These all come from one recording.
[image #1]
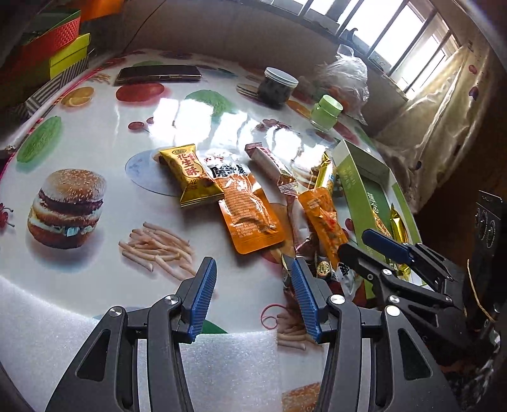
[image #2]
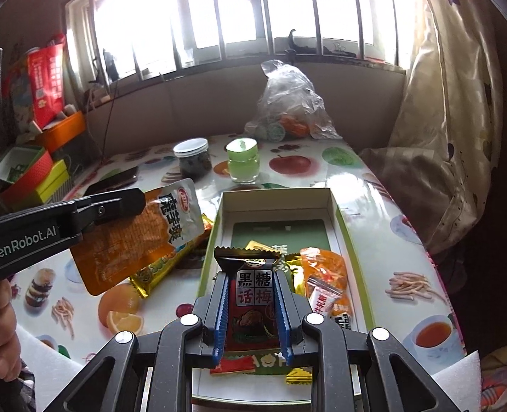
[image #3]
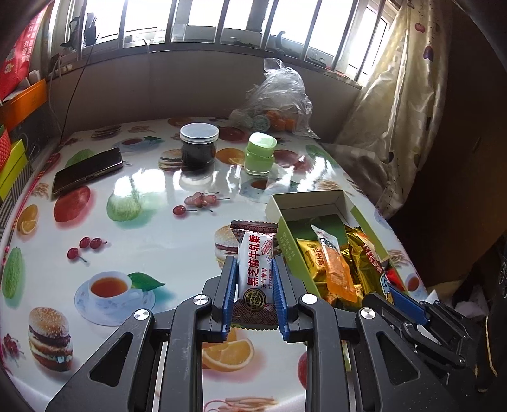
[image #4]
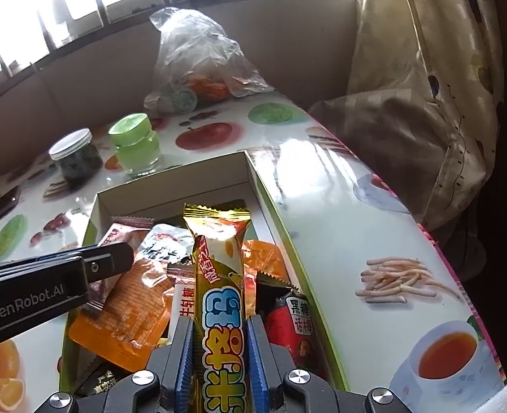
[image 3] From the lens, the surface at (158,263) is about 0.205 m away.
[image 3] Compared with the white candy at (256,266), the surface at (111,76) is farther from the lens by 0.213 m.
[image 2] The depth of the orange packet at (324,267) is 0.202 m.
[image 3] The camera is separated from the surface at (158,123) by 0.434 m.
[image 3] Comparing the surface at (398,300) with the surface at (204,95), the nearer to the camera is the surface at (398,300).
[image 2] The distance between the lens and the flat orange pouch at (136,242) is 0.128 m.
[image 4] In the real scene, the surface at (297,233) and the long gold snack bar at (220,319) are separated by 0.120 m, point to point.
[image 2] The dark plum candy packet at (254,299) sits 0.101 m from the camera.
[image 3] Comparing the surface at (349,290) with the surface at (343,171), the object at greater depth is the surface at (343,171).
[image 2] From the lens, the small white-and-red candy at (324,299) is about 0.150 m away.
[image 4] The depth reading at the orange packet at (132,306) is 0.140 m.
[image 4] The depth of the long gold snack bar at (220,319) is 0.105 m.
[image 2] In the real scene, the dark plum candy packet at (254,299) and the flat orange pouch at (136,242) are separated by 0.085 m, point to point.
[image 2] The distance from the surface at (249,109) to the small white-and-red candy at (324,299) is 0.575 m.
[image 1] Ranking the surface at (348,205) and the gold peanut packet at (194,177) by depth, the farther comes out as the surface at (348,205).
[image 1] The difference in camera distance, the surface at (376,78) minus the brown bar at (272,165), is 0.286 m.
